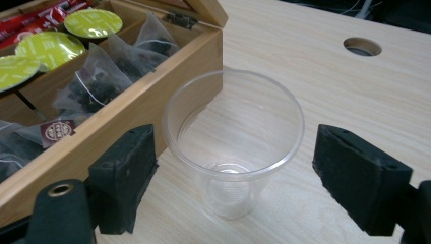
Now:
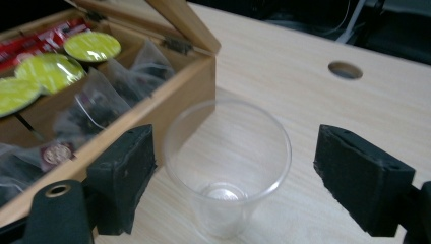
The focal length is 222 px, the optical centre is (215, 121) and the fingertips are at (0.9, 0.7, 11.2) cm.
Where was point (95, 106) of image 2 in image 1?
[96, 83]
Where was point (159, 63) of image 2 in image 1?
[162, 39]
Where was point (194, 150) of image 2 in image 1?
[200, 129]
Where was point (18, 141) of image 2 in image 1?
[19, 119]
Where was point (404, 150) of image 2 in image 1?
[426, 129]
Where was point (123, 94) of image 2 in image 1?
[125, 69]
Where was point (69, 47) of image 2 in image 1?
[69, 24]
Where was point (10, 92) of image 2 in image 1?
[9, 68]
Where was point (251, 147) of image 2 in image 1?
[260, 124]
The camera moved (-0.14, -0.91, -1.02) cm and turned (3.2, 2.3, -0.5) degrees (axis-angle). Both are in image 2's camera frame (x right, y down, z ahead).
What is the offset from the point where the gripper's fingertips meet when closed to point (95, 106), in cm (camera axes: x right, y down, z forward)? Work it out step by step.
Match in image 1: (96, 83)
Lens distortion: small, but there's too little parallax to triangulate reliably
Depth by eye ≈ 17.5 cm
Right of the camera = (x - centre x) * depth / focal length = (95 - 215) * 17.5 / 222 = -9.5 cm
Down from the camera = (y - centre y) * depth / focal length = (106 - 121) * 17.5 / 222 = -1.2 cm
From the fingertips = (right, down, depth) - fingertips = (-9.5, -1.2, 17.5) - (0.9, 0.7, 11.2) = (-10.4, -1.9, 6.3) cm
Would closing now pinch that exact spot? no
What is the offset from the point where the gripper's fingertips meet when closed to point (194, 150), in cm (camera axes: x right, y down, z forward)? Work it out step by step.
Match in image 1: (200, 129)
Lens distortion: small
Without the rotation = (200, 129) rotated by (-3.2, -2.3, 0.5) degrees = (191, 141)
Parallax in y = 141 - 150 = -9 px, too small to triangulate
Depth by eye ≈ 17.8 cm
Right of the camera = (x - centre x) * depth / focal length = (194 - 215) * 17.8 / 222 = -1.7 cm
Down from the camera = (y - centre y) * depth / focal length = (150 - 121) * 17.8 / 222 = 2.3 cm
From the fingertips = (right, down, depth) - fingertips = (-1.7, 2.3, 17.8) - (0.9, 0.7, 11.2) = (-2.6, 1.6, 6.6) cm
Would closing now pinch that exact spot? no
